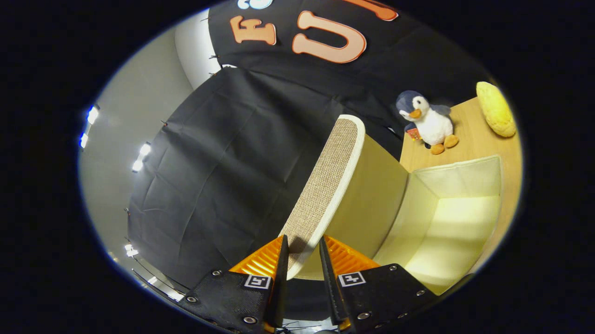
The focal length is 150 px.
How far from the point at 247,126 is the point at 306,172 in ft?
1.633

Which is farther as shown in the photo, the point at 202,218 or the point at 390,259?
the point at 202,218

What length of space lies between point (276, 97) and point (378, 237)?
40.37 inches

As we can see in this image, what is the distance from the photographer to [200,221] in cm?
74.5

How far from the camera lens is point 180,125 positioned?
2.695 feet

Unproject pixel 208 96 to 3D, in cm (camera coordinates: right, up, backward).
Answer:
(-73.6, 69.2, -88.6)

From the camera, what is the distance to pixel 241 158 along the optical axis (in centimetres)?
84.0

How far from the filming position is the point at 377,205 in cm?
20.3

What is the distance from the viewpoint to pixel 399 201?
23.5 cm

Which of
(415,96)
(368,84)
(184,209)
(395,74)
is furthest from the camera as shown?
(184,209)

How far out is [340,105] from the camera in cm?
83.3

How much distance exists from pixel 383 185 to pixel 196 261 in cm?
117.6

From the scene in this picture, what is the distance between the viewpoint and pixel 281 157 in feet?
2.805

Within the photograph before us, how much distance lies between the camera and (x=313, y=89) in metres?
0.838

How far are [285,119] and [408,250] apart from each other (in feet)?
3.054

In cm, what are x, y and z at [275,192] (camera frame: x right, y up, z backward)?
(-14.7, -12.3, -82.4)

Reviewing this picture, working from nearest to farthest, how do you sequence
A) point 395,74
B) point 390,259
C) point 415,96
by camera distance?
point 390,259
point 415,96
point 395,74

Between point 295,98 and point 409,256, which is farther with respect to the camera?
point 295,98

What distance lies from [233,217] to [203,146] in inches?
21.80

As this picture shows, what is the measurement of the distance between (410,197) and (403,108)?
0.314m

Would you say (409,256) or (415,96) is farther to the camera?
(415,96)

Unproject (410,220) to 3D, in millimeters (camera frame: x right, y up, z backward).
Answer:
(215, -109, -236)

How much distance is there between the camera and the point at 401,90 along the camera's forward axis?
51.4cm
